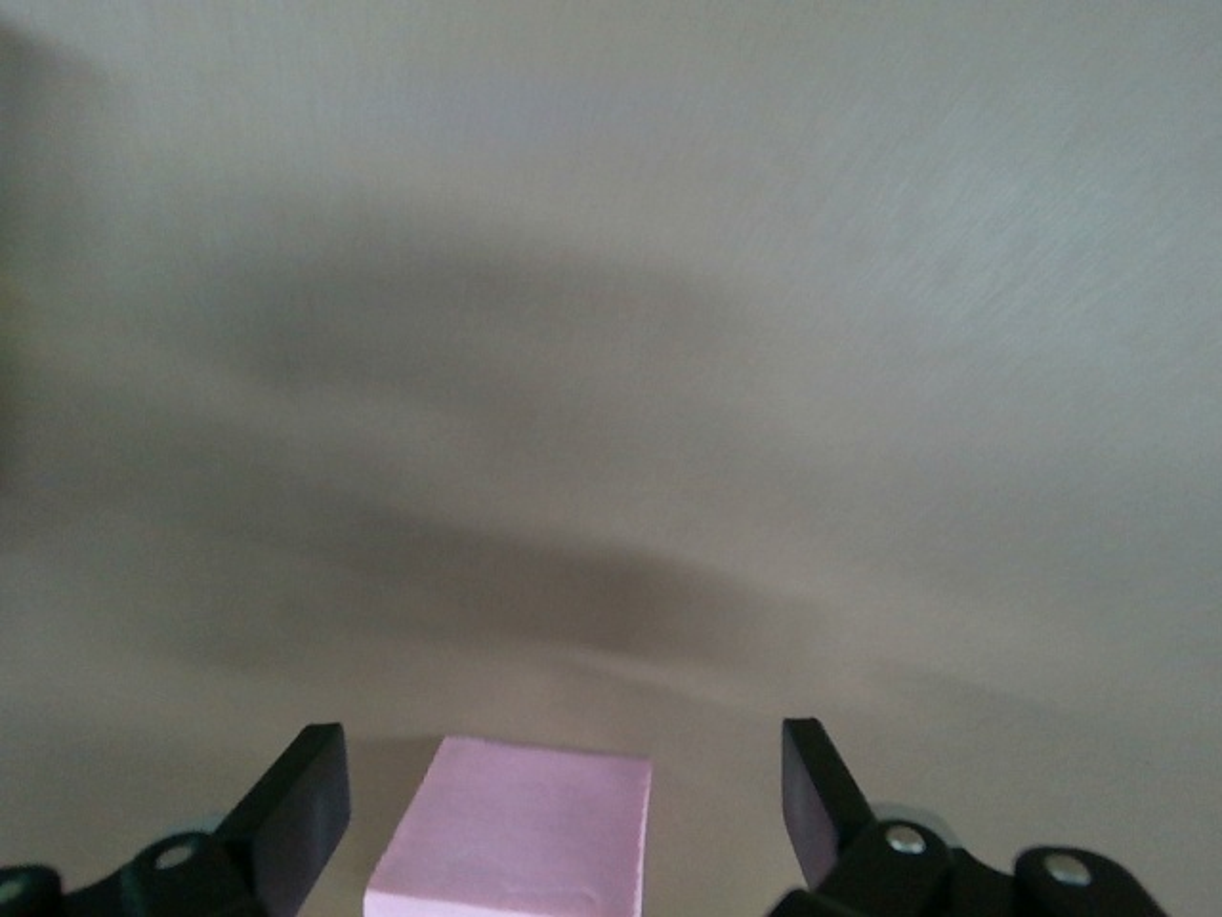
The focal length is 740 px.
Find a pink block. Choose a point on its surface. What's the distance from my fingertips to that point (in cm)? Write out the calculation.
Where the fingertips would meet: pixel (567, 730), depth ≈ 16.4 cm
Pink block: pixel (512, 831), depth ≈ 19.4 cm
Ahead = object depth - fingertip depth = 19.4 - 16.4 = 3.0 cm
Right of the fingertips ≈ -1.6 cm
Down from the fingertips ≈ 3.8 cm
Straight-line distance = sqrt(ahead^2 + right^2 + down^2) = sqrt(3.0^2 + (-1.6)^2 + 3.8^2) = 5.1 cm
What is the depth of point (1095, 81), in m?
0.159
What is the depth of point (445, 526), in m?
0.205
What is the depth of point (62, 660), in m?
0.229
